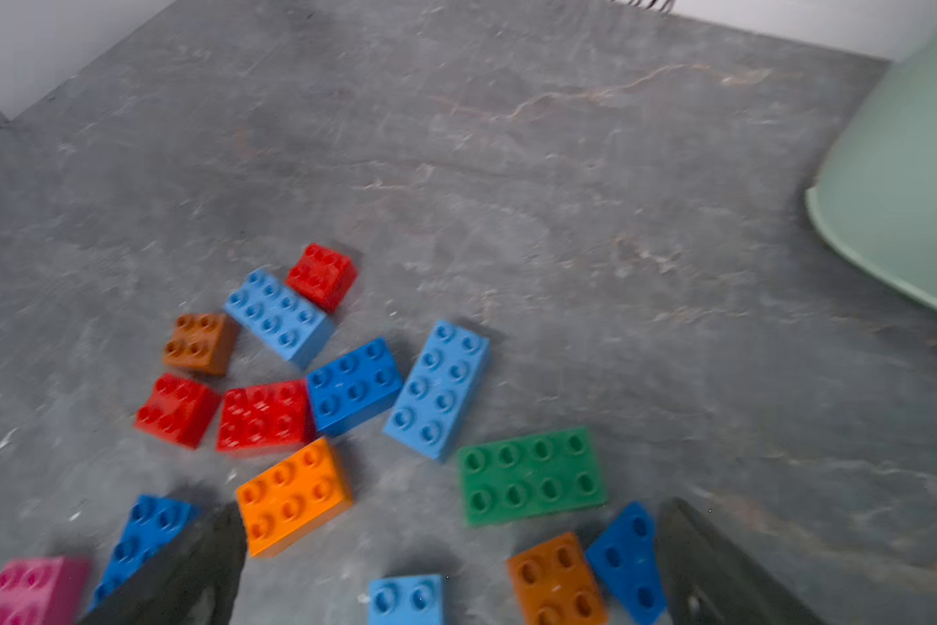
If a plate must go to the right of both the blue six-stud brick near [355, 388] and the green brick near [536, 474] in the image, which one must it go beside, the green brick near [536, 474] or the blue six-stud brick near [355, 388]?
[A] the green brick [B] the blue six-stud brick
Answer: A
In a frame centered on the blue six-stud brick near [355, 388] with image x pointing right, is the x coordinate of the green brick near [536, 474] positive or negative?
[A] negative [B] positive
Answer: B
